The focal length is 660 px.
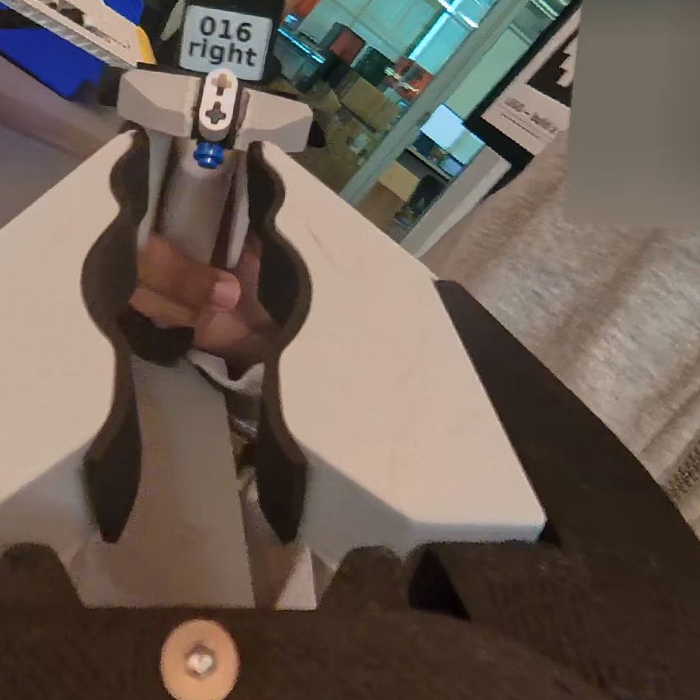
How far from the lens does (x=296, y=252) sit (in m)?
0.100

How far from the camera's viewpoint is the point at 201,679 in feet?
0.190

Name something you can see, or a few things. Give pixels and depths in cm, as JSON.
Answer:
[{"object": "blue pin", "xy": [207, 154], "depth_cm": 14.9}]

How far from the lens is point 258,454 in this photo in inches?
3.38

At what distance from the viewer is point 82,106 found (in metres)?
0.488

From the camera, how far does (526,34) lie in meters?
4.983

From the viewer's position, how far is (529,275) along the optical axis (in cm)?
30.8

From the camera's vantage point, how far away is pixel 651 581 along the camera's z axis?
0.236ft

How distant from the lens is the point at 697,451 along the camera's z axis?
0.231 m
